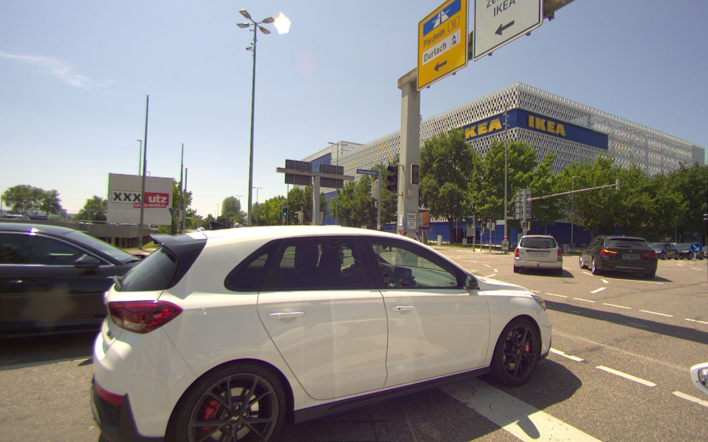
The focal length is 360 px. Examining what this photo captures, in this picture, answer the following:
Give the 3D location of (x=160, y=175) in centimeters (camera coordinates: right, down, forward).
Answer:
(-1796, -419, 3316)

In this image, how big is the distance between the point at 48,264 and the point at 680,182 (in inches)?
3442

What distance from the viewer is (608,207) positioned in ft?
192

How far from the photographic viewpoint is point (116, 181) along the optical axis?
31799mm

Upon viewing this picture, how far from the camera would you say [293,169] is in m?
26.7

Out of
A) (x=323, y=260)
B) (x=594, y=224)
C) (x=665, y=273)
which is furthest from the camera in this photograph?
(x=594, y=224)

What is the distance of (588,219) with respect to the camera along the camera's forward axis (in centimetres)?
5350

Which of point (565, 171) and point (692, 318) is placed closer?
point (692, 318)

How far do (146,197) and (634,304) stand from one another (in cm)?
3550

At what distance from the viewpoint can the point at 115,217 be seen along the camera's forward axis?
31.7m

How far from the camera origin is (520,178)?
48497 mm

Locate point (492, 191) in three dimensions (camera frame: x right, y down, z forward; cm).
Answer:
(1913, -437, 5119)

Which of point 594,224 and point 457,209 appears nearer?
point 457,209

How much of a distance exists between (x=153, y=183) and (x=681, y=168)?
286ft

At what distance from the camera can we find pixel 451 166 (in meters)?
59.5

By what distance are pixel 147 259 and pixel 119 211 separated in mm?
35621

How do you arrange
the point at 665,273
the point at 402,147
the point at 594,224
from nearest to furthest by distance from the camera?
the point at 402,147 < the point at 665,273 < the point at 594,224

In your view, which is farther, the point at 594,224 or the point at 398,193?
the point at 594,224

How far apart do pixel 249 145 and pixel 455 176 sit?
43.1 m

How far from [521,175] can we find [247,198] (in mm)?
38685

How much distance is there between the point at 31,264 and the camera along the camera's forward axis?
13.1ft

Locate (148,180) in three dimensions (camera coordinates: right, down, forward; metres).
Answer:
(-18.84, -3.76, 32.77)

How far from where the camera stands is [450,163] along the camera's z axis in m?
59.5
